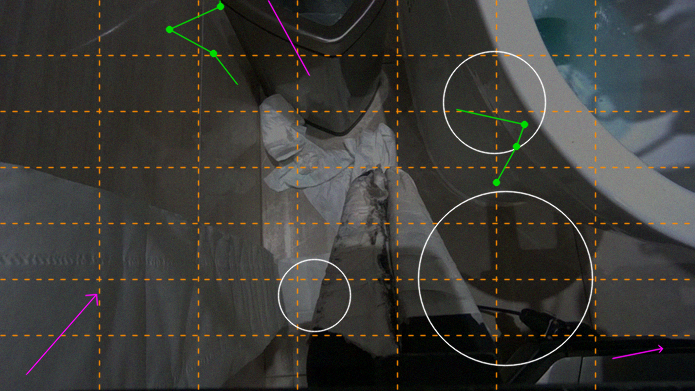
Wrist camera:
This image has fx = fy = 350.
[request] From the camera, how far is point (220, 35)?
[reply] Roughly 0.559 m.
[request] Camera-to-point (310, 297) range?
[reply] Roughly 0.650 m.
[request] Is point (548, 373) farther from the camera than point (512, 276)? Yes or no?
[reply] No.
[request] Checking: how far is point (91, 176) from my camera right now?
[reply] Roughly 0.244 m.
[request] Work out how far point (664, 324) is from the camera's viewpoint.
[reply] Roughly 0.636 m.
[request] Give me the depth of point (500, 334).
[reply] Roughly 0.640 m.
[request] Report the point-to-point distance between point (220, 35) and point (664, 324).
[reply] Roughly 0.919 m.
